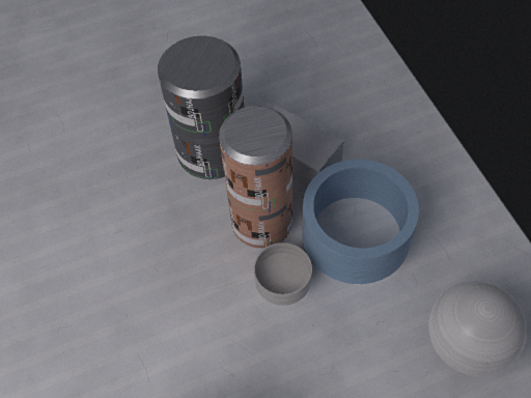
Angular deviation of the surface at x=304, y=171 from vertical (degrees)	0
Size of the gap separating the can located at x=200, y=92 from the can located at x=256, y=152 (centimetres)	3.1
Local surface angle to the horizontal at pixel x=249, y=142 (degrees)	0
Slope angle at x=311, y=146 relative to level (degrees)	0
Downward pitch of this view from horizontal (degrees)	58
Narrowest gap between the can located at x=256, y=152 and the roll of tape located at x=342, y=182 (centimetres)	0.9
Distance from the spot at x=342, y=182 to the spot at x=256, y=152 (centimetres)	13.4
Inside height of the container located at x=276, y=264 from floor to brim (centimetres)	1.5
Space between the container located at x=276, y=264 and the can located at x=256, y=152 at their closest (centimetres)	0.6
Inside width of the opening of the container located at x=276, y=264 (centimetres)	4.5
